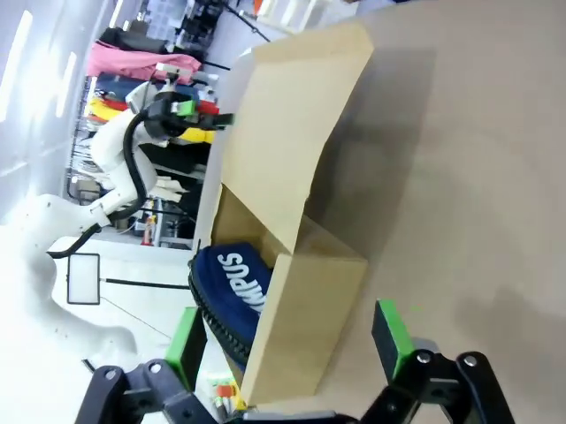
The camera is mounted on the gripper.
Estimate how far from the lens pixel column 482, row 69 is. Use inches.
It's about 7.7 inches away.
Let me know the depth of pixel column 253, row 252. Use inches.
Looks like 18.2 inches.
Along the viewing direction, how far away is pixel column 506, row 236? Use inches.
It's roughly 6.9 inches from the lens.
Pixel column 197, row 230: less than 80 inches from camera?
yes
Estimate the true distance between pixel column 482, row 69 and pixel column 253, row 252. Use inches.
Looks like 14.6 inches.
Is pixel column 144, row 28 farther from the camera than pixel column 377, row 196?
yes
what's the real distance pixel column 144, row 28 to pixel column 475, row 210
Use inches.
Roughly 303.9 inches.
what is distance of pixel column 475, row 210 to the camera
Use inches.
The depth is 7.9 inches.
